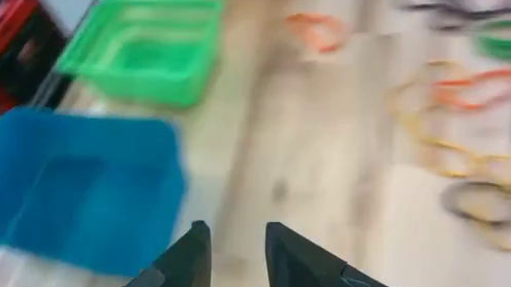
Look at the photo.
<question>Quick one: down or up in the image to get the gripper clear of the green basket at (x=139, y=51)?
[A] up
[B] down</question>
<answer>B</answer>
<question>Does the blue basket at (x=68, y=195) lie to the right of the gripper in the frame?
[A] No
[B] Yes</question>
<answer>A</answer>
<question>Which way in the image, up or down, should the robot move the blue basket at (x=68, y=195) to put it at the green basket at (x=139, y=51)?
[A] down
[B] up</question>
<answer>B</answer>
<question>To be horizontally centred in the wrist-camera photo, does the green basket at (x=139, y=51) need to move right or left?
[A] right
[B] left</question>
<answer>A</answer>
